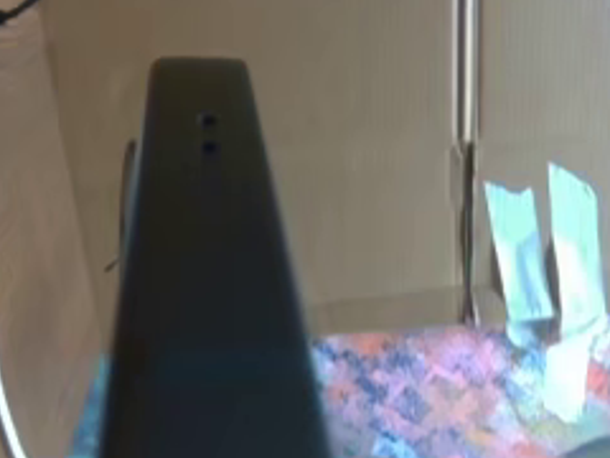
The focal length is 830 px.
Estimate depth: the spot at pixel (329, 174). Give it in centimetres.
Approximately 94.3 centimeters.

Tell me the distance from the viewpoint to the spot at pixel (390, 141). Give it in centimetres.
Somewhere near 93.7 centimeters.

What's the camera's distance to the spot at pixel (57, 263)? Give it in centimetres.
Roughly 80.3 centimeters from the viewpoint.

